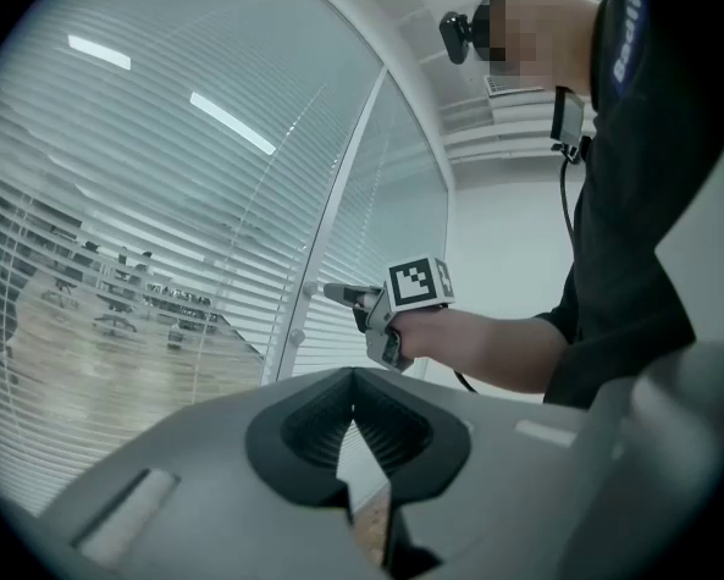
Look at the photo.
Input: For this image, determine the depth of the spot at 307,187. No need to be exact.
Output: 30cm
Input: For this image, determine the depth of the knob at pixel 308,290. No need to be exact.
Output: 30cm
Input: For this image, determine the depth of the spot at 506,191. No need to be exact.
Output: 102cm
Input: For this image, determine the depth of the spot at 477,191. No need to be exact.
Output: 112cm
Input: For this image, determine the depth of the spot at 469,169. No need to be exact.
Output: 118cm
Input: For this image, determine the depth of the spot at 248,316. No need to be exact.
Output: 25cm
